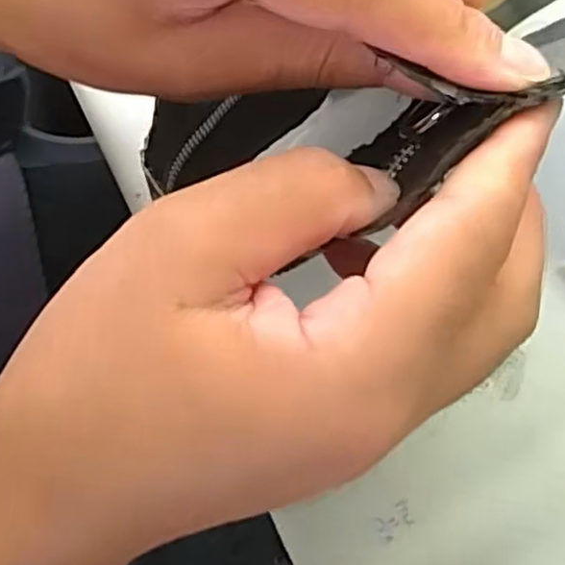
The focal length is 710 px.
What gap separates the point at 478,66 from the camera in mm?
157

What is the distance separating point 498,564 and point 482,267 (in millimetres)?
147

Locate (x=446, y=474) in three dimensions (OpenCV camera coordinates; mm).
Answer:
(58, 68, 265)

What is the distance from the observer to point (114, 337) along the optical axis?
0.461ft

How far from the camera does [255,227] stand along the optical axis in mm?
148

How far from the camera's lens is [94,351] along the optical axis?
141 millimetres

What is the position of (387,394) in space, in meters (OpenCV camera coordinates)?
(0.019, 0.020, 0.136)

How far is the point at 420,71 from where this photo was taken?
0.161 m

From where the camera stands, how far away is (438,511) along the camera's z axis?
0.851ft

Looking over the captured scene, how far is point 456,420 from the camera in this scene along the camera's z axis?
272mm

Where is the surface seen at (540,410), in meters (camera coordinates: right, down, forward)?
(0.095, 0.046, 0.273)

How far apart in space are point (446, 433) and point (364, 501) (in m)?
0.039

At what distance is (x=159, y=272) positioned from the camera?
0.143 meters

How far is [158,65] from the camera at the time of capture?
0.173 meters
